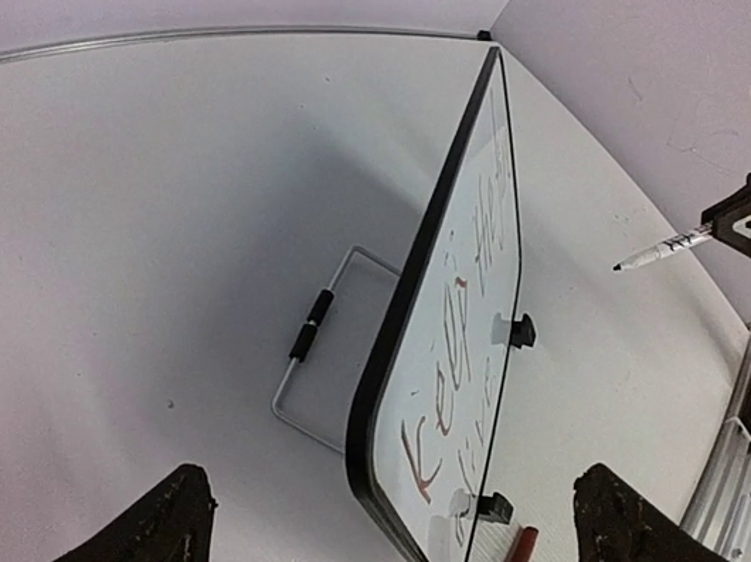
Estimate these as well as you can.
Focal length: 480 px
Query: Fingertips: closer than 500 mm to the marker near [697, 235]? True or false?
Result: True.
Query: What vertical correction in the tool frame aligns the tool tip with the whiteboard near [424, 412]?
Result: 24 mm down.
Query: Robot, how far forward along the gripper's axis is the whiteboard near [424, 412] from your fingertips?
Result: Around 48 mm.
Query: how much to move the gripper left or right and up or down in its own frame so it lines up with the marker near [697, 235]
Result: 198 mm right and 25 mm down.
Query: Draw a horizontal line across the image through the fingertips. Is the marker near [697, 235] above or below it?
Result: Above.
